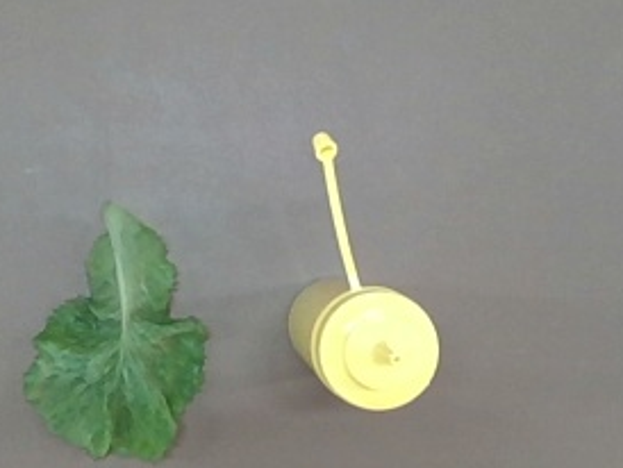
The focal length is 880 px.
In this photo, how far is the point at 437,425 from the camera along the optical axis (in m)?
0.622

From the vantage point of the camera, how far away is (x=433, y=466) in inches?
24.44

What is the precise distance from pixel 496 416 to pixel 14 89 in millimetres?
404

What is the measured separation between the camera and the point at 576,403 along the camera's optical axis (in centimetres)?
63.4

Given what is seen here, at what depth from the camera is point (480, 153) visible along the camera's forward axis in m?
0.629

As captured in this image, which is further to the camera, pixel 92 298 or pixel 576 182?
pixel 576 182

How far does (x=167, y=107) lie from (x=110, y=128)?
41 mm

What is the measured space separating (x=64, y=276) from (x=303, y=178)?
0.583 ft

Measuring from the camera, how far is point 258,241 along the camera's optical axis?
1.997 ft

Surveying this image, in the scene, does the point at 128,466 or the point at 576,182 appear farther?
the point at 576,182

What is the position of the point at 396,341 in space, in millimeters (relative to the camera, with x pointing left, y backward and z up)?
(-41, -442, -54)

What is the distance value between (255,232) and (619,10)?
0.964 ft

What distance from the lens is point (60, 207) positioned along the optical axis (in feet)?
1.944

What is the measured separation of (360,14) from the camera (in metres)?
0.620

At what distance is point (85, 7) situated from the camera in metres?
0.597

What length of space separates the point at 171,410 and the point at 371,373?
0.198 metres

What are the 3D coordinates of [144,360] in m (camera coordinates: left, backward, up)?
(0.113, -0.582, -0.085)

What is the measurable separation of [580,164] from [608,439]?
0.635 feet

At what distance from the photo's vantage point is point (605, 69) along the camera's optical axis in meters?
0.640

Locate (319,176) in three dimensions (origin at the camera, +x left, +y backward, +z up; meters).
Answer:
(-0.004, -0.615, 0.039)
